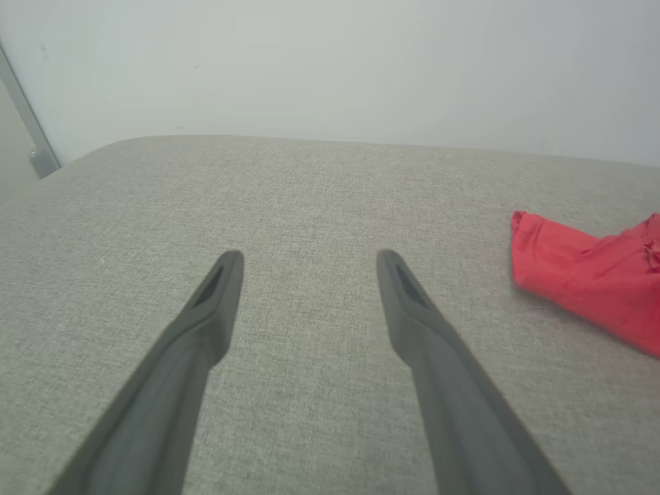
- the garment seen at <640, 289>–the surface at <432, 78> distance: 0.452 metres
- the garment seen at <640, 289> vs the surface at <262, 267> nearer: the garment seen at <640, 289>
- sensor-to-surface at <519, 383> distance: 0.161 metres
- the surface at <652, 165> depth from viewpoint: 0.537 metres
